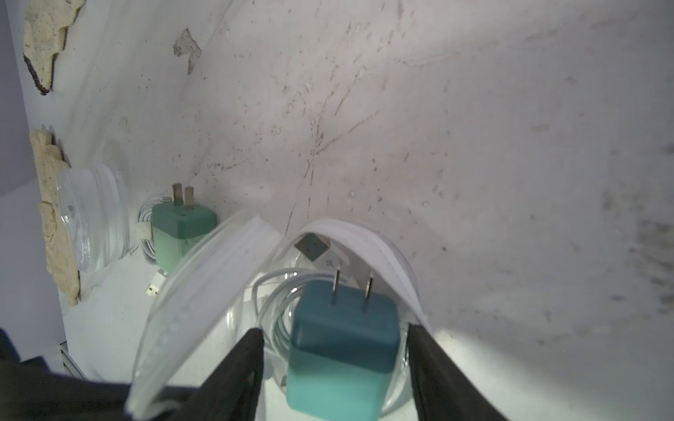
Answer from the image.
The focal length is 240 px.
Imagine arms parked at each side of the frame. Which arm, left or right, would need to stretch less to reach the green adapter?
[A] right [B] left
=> [B]
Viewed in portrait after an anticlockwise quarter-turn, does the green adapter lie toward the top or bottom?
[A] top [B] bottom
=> [B]
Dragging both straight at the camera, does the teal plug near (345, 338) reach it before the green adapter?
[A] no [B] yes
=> [B]
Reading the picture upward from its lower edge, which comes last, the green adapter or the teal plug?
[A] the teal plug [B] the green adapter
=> [B]
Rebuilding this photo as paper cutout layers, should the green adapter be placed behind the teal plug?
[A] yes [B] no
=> [A]
